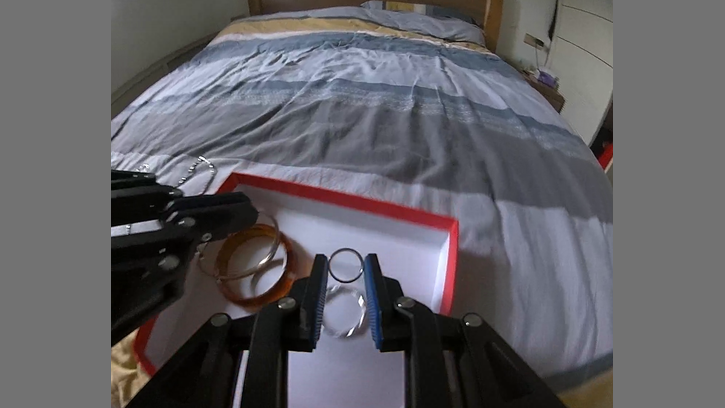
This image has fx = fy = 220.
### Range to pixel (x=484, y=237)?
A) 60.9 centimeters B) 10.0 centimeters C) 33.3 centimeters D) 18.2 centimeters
D)

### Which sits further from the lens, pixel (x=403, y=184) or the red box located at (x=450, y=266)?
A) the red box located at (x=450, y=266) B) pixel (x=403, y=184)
B)

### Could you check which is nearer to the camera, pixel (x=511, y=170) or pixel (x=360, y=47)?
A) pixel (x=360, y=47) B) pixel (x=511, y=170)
B)

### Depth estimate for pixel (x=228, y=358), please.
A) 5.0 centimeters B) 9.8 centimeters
A)

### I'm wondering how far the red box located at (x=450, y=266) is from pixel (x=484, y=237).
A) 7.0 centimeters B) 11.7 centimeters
A)

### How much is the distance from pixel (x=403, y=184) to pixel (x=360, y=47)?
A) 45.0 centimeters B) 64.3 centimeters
B)

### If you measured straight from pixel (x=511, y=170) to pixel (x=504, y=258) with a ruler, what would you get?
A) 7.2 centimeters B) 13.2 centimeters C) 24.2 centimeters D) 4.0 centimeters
B)

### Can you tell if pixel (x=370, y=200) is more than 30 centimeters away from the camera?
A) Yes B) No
B)

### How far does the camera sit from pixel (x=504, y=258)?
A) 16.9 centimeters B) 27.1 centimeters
A)

